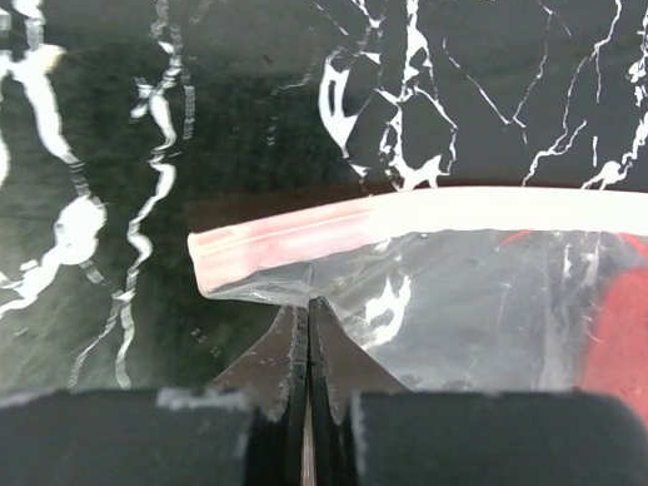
I need the actual distance from the pink zip strip seen at column 409, row 223 to the point at column 518, row 45, not the on-screen one. In metres, please. Return JSON.
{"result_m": 0.074}
I need the actual distance from the point at column 358, row 170 to the point at column 639, row 55, not the on-screen one. In metres, please. Return JSON.
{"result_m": 0.122}
I need the actual distance from the point at column 348, row 242 to the point at column 383, row 246, not the on-screen one. In metres, please. Return JSON.
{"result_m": 0.014}
I need the actual distance from the point at column 482, row 125 to the point at column 145, row 436, not the on-screen one. In metres, please. Return JSON.
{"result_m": 0.168}
Tell me the distance from the viewpoint to the pink zip strip seen at column 409, row 223. In metres, please. Return JSON.
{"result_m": 0.175}
Where along the depth axis is the point at column 358, row 170, counting from the camera (metres)? Return JSON.
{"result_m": 0.166}
What's the range from the camera to the point at column 518, row 45 (metres)? Return JSON.
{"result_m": 0.173}
